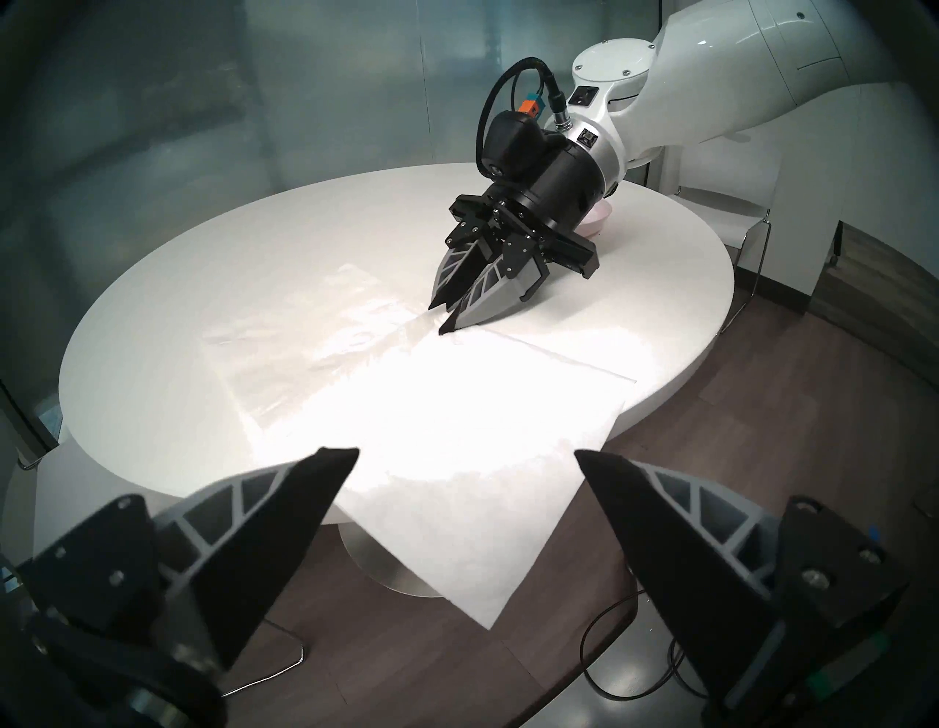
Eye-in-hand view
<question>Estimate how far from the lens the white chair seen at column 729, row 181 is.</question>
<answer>1374 millimetres</answer>
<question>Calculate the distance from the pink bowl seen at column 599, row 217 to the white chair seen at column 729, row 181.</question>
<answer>1504 millimetres</answer>
